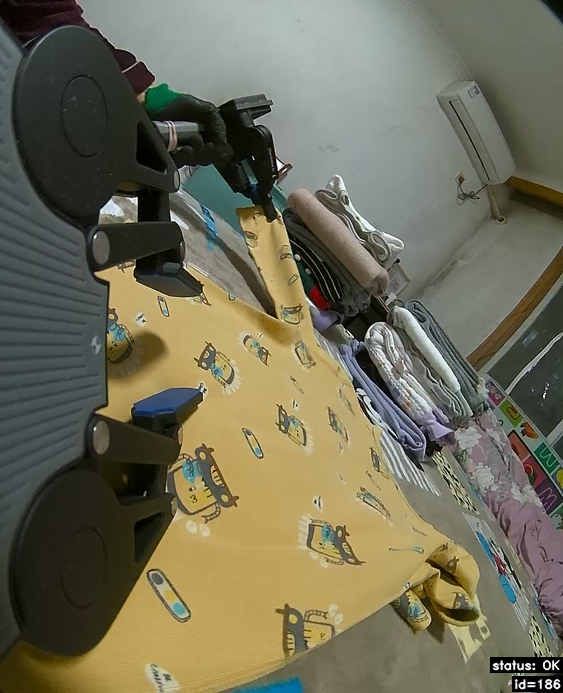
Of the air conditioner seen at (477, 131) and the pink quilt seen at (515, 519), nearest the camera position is the pink quilt.
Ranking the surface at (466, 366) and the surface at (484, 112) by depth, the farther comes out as the surface at (484, 112).
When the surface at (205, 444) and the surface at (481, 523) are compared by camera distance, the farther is the surface at (481, 523).
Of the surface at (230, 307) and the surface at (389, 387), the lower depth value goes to the surface at (230, 307).
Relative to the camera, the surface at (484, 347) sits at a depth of 66.3 inches.
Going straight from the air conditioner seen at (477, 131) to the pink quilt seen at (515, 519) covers 89.0 inches.
